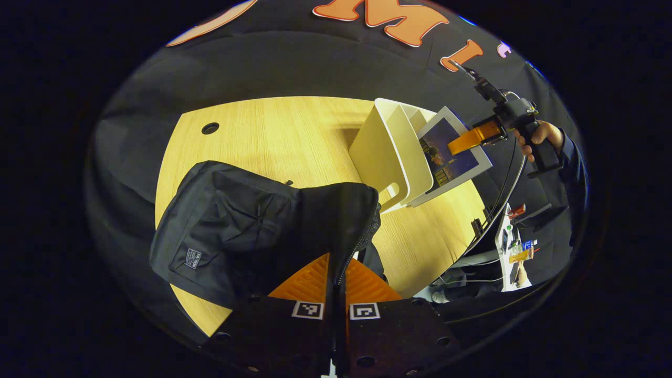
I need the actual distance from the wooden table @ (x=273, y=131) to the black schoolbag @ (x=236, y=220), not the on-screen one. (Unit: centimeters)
around 29.7 centimeters
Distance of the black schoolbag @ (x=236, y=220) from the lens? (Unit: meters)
around 0.263 meters
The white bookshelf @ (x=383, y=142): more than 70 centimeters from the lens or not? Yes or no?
no
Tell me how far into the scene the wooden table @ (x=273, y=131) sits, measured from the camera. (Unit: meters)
around 0.419 meters
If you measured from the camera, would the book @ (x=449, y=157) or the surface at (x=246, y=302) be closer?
the surface at (x=246, y=302)
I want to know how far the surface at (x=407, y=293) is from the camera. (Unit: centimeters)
around 32.4 centimeters
